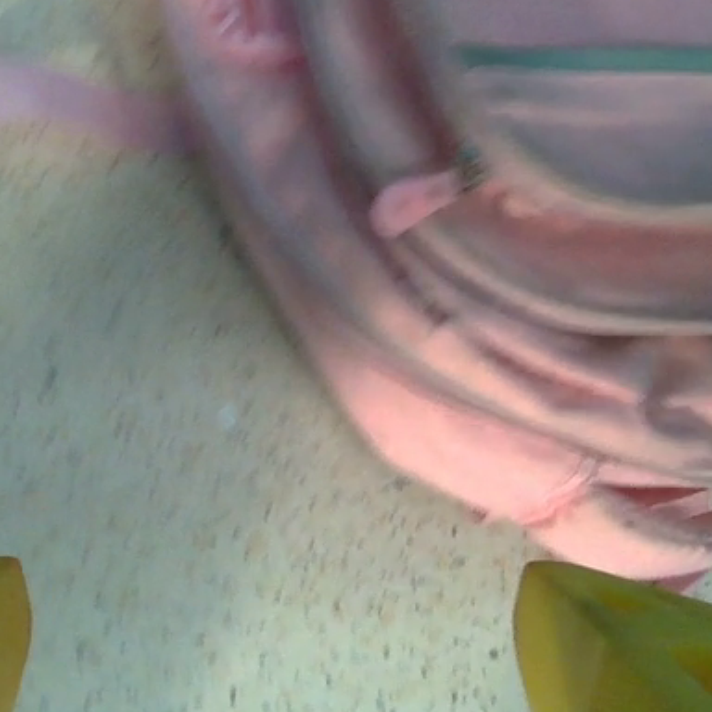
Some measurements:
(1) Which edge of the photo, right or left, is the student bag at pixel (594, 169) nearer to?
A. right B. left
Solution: A
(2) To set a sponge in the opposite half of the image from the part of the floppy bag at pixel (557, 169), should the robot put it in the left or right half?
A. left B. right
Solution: A
